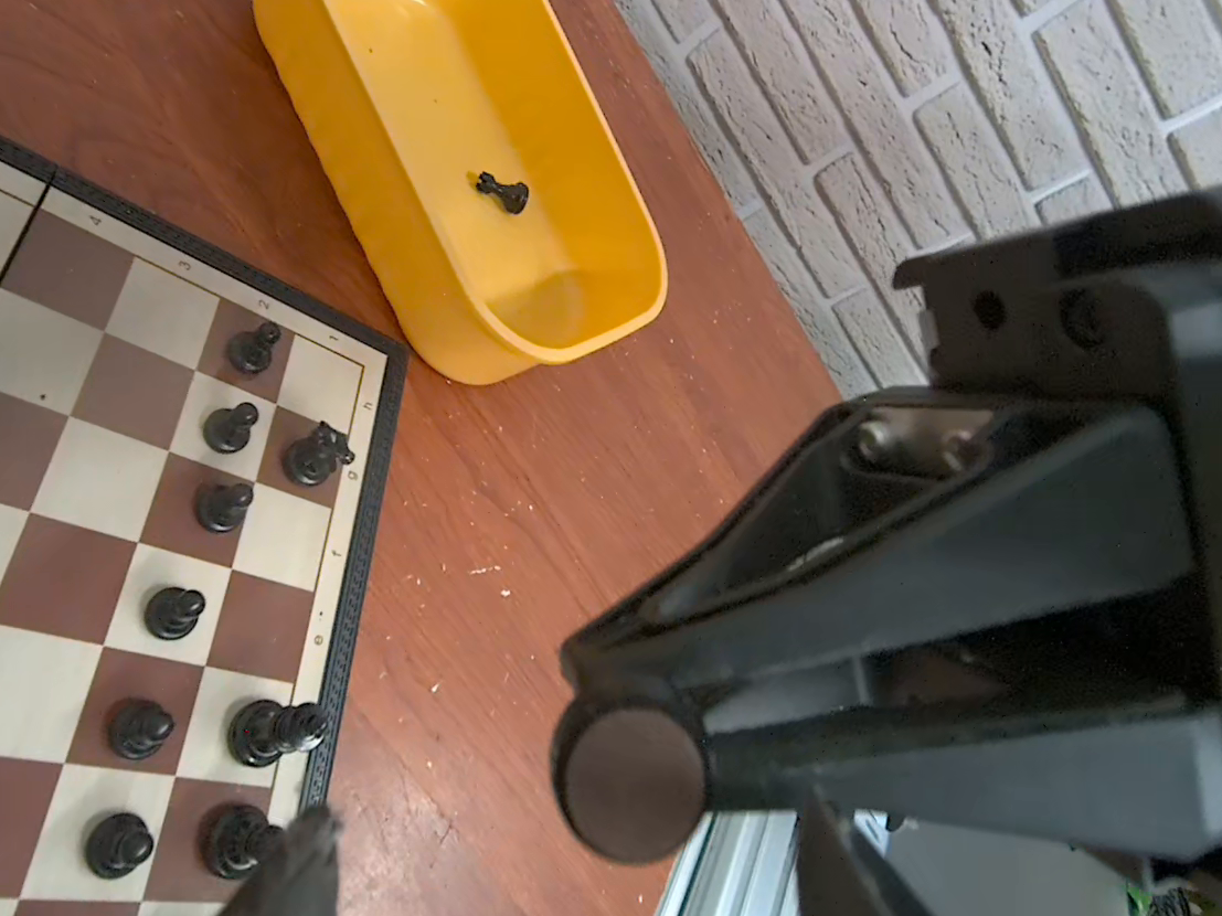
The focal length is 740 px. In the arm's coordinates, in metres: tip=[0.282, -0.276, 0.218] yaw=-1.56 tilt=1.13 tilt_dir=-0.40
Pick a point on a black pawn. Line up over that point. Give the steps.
Black pawn: at (117, 850)
Spot straight below the gripper: (567, 843)
Offset right in the picture ≈ -0.012 m
Offset up in the picture ≈ 0.002 m
Picture right, in the arm's axes = (cos(yaw), sin(yaw)) = (cos(-1.56), sin(-1.56)) = (0.011, -1.000)
Picture up, in the arm's axes = (-sin(yaw), cos(yaw)) = (1.000, 0.011)
Move = offset right × picture right + offset up × picture up = -0.012 × (0.011, -1.000) + 0.002 × (1.000, 0.011) = (0.002, 0.012) m
Target = tip + move = (0.282, -0.276) + (0.002, 0.012) = (0.284, -0.264) m
Distance to move = √(0.002² + 0.012²) = 0.012 m
Lined up before the move (within 0.02 m)? 0.012 < 0.02, so yes
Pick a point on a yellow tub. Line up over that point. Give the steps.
Yellow tub: at (411, 36)
Spot straight below the gripper: (567, 843)
Offset right in the picture ≈ 0.044 m, ignoring height (the point only appears left of the landing spot because of the viewpoint)
Offset up in the picture ≈ 0.400 m
Picture right, in the arm's axes = (cos(yaw), sin(yaw)) = (cos(-1.56), sin(-1.56)) = (0.011, -1.000)
Picture up, in the arm's axes = (-sin(yaw), cos(yaw)) = (1.000, 0.011)
Move = offset right × picture right + offset up × picture up = 0.044 × (0.011, -1.000) + 0.400 × (1.000, 0.011) = (0.400, -0.040) m
Target = tip + move = (0.282, -0.276) + (0.400, -0.040) = (0.682, -0.316) m
Distance to move = √(0.400² + (-0.040)²) = 0.402 m
Lined up before the move (within 0.02 m)? 0.402 ≥ 0.02, so no
